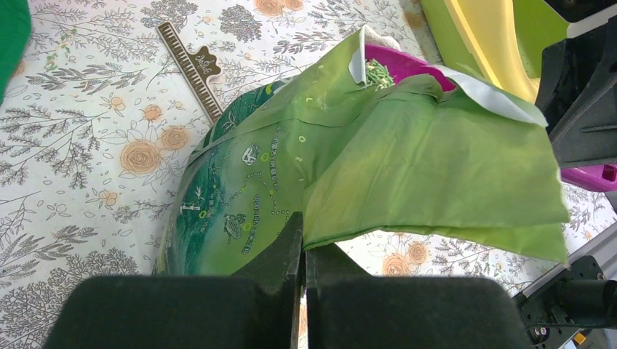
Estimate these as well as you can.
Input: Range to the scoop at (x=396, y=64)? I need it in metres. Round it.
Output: I'd estimate 0.21 m.
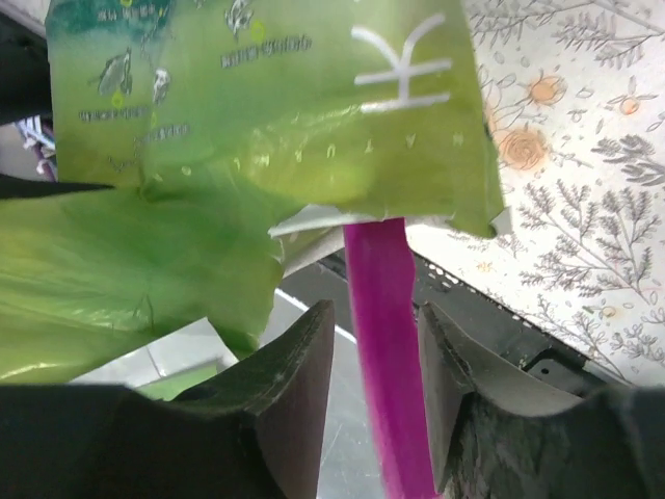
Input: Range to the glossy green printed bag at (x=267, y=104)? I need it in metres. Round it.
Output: I'd estimate 0.16 m.
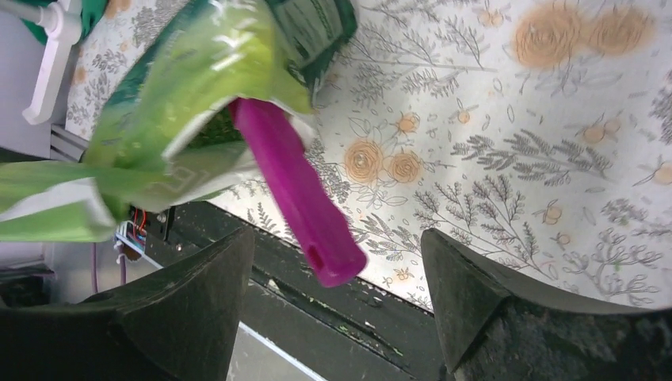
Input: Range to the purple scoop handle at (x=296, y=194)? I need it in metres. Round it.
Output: I'd estimate 0.17 m.
